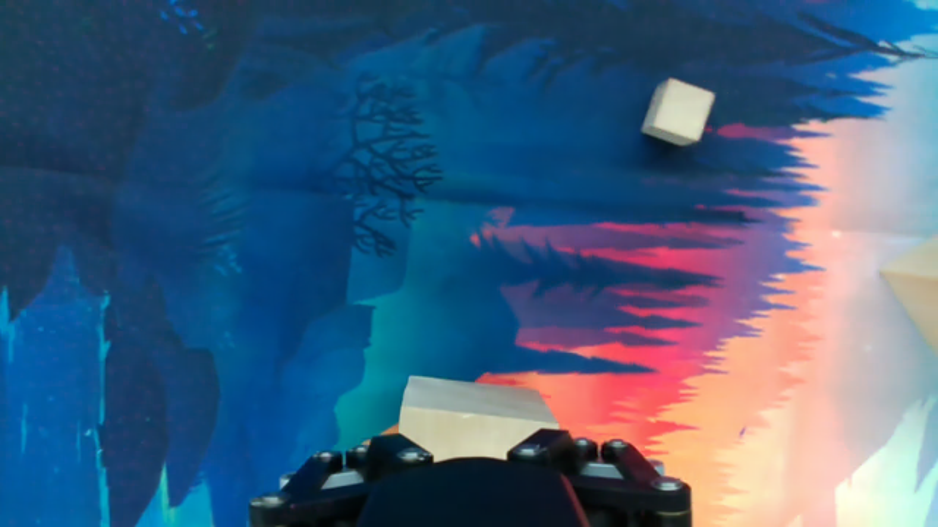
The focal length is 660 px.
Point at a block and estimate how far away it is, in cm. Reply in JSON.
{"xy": [682, 101], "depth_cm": 27.5}
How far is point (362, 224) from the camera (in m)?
0.297
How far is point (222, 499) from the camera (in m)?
0.309
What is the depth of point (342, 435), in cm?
30.6
